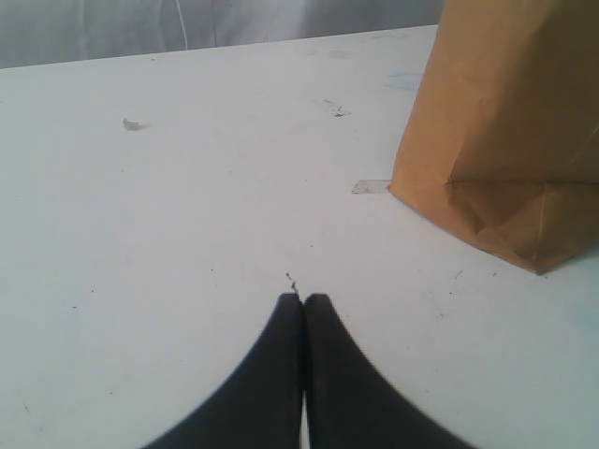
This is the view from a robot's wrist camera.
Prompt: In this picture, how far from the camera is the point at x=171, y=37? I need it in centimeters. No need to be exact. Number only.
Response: 74

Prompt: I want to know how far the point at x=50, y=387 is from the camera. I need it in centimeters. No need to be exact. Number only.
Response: 26

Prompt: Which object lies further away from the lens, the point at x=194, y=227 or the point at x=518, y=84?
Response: point at x=194, y=227

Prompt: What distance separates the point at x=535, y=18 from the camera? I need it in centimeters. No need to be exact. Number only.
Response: 24

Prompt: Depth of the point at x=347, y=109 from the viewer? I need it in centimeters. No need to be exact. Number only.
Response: 54

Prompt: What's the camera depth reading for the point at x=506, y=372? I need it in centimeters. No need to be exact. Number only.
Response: 27

